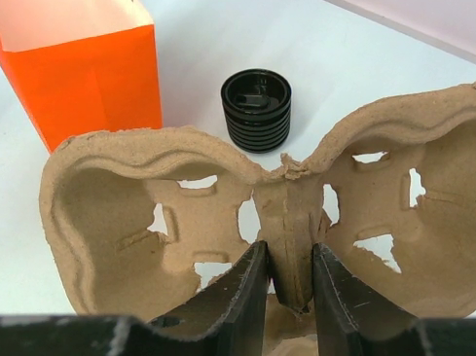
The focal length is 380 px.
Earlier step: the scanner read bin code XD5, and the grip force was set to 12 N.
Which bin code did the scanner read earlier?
The scanner read bin code XD5.
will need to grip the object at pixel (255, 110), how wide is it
3.3 in
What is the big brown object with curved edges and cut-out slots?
A cardboard cup tray
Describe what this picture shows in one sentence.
Dark gripper fingers are at a brown molded cardboard tray, with an orange open-topped container and a black ribbed round object behind it on a pale surface.
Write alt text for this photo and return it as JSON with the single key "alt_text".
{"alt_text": "Gripper fingers at a brown cardboard tray, with an orange container and a black ribbed object on a pale surface"}
